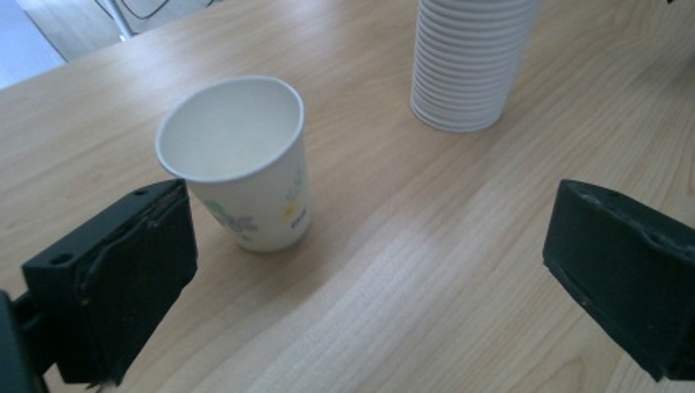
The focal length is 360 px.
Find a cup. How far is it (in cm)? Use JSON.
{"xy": [230, 141], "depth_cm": 21.2}
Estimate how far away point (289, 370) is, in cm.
17.3
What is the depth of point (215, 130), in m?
0.203
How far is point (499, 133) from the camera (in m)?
0.264
